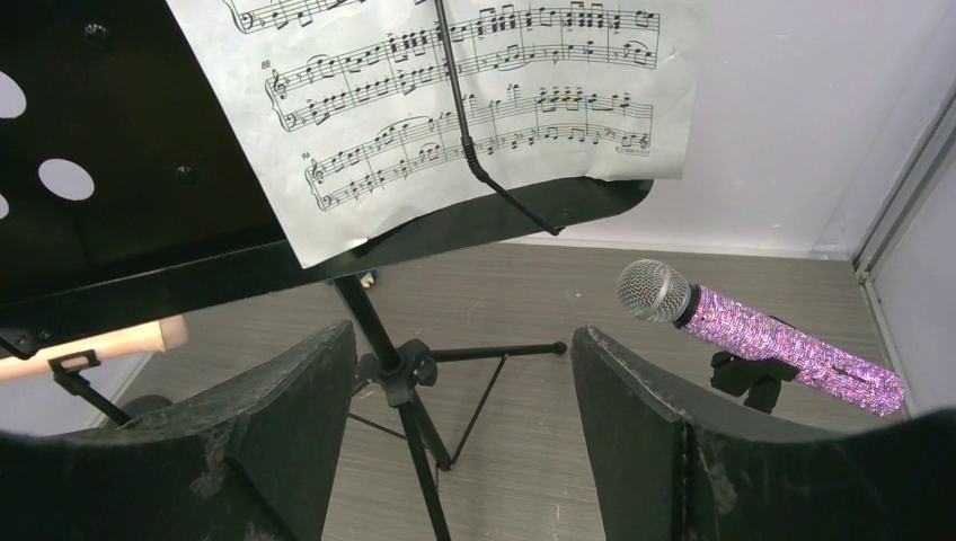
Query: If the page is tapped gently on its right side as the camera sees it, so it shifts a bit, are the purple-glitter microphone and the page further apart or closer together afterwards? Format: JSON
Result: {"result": "further apart"}
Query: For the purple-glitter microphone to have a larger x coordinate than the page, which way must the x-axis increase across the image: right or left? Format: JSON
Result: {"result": "right"}
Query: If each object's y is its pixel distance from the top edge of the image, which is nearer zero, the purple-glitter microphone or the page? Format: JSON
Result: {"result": "the page"}
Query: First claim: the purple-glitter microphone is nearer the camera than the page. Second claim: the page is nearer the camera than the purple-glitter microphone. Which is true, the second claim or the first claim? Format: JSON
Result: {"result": "the second claim"}
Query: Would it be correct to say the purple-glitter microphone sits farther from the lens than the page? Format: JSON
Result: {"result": "yes"}
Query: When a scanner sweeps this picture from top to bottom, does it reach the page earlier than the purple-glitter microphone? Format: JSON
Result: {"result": "yes"}
